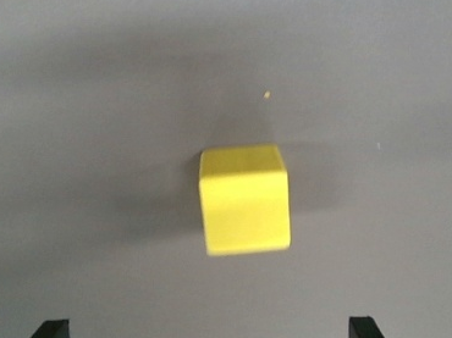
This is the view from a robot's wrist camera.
Width of the yellow block seen at (244, 199) please. -> Approximately 49 millimetres.
How far is the yellow block seen at (244, 199) from where the picture was taken? -> It's roughly 263 millimetres from the lens.
